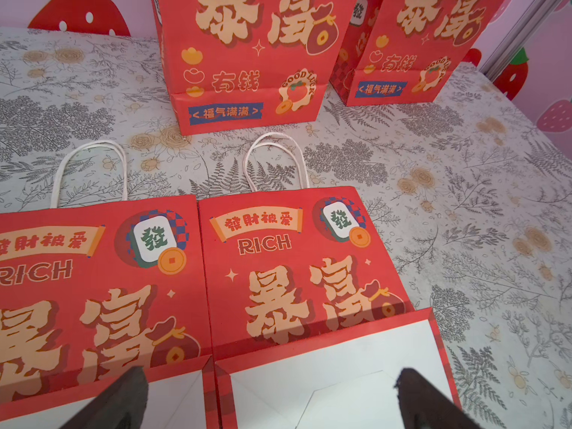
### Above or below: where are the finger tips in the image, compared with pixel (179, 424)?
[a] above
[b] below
[a]

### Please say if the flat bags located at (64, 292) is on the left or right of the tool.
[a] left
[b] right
[a]

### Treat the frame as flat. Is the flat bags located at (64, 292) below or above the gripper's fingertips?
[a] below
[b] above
[b]

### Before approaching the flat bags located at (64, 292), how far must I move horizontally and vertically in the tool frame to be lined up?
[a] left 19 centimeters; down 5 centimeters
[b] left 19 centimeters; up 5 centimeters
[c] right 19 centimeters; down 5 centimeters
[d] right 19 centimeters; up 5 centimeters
[a]

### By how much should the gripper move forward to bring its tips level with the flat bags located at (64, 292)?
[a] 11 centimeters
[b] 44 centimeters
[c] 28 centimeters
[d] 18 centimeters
[a]

